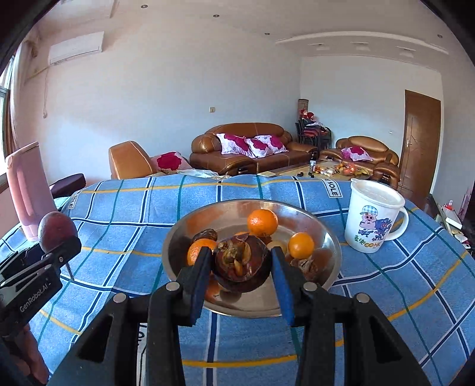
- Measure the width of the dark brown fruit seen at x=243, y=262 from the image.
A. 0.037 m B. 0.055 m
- A.
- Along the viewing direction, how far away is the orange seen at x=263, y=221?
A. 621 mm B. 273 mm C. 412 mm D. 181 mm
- B.
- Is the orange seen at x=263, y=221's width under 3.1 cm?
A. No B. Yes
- A.
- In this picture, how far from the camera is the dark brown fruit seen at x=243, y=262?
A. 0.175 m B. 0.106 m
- B.
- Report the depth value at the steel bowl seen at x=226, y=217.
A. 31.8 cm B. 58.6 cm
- A.
